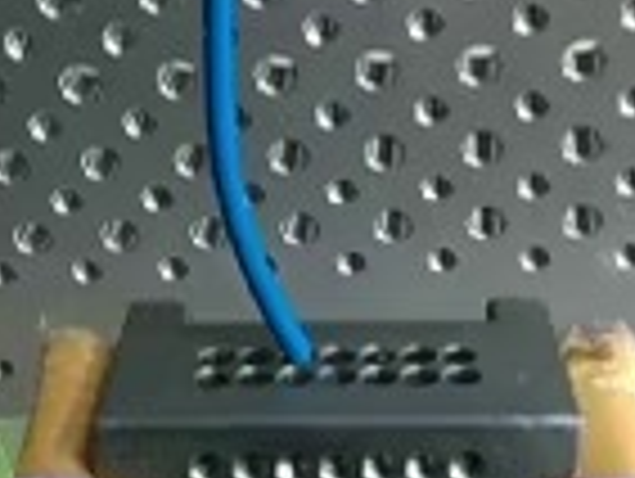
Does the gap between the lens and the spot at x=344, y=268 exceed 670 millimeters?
no

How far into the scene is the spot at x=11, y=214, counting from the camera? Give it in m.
about 0.294 meters

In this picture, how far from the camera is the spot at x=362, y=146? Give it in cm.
about 27.5 centimeters

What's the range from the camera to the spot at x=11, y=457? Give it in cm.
about 34.7 centimeters

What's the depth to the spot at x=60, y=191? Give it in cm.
about 29.0 centimeters

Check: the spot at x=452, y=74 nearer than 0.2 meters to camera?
no

